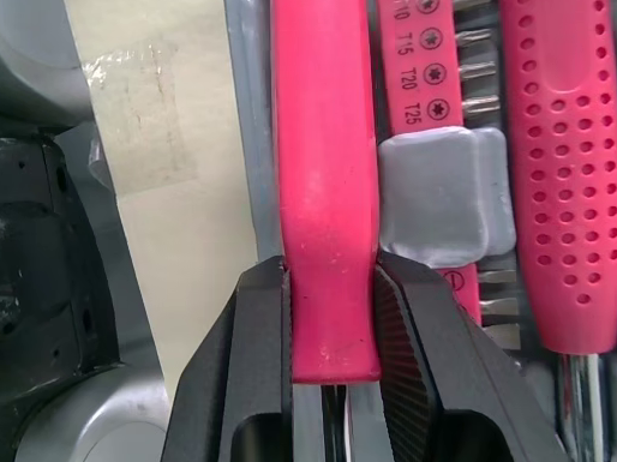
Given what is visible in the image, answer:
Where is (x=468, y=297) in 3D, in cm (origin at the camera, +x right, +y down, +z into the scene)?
(3.8, 1.6, 11.6)

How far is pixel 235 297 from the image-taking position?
0.262ft

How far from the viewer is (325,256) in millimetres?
91

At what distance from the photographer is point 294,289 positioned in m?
0.091

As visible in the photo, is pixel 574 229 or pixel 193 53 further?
pixel 193 53

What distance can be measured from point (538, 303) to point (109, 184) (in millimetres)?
134

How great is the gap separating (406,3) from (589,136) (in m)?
0.050

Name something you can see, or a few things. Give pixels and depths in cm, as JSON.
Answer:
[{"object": "dotted pink screwdriver", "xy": [562, 115], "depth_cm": 10.5}, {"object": "smooth pink handle", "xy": [318, 115], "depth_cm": 9.3}]

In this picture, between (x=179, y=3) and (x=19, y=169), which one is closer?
(x=179, y=3)

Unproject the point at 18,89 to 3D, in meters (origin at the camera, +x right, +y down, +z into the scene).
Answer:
(-0.150, -0.073, 0.235)

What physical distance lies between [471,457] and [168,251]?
0.117 meters

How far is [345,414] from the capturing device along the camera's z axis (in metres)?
0.093

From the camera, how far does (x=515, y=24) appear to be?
0.107m

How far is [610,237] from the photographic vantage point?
0.109 meters

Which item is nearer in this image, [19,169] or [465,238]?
[465,238]

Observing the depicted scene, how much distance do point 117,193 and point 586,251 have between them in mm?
136

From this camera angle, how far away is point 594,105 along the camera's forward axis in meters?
0.104

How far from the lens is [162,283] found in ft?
0.518
